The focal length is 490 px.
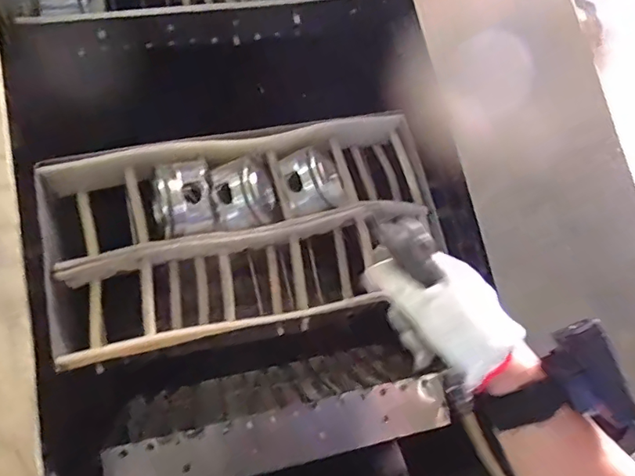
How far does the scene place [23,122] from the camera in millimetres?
595

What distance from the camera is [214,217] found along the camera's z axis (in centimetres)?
52.9

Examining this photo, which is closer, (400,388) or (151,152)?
(151,152)

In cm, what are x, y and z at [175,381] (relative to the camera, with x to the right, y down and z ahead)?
(-23.2, 23.5, 80.1)

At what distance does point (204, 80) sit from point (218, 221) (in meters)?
0.257

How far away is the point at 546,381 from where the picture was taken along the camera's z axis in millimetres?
363

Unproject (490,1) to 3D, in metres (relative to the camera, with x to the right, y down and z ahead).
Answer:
(0.256, -0.350, 0.723)

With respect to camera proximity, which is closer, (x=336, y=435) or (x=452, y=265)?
(x=452, y=265)

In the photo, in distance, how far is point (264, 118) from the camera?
0.752m

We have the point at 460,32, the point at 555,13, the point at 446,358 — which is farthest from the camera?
the point at 460,32

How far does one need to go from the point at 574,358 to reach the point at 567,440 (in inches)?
2.25

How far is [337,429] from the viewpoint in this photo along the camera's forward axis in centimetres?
60.3

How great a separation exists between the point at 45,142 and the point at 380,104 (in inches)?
18.64

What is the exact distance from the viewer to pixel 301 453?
0.574 metres

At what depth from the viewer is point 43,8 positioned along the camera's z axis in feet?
1.843

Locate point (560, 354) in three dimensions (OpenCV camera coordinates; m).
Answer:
(0.179, 0.086, 0.360)

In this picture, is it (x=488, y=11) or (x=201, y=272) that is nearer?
(x=201, y=272)

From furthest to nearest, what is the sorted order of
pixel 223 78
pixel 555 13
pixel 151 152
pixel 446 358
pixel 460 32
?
1. pixel 460 32
2. pixel 223 78
3. pixel 555 13
4. pixel 151 152
5. pixel 446 358

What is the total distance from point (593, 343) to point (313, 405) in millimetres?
348

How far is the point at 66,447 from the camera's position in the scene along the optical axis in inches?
27.06

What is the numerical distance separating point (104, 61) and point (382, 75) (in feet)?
1.268

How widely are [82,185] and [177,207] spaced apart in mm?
124

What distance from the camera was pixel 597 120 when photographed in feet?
1.728
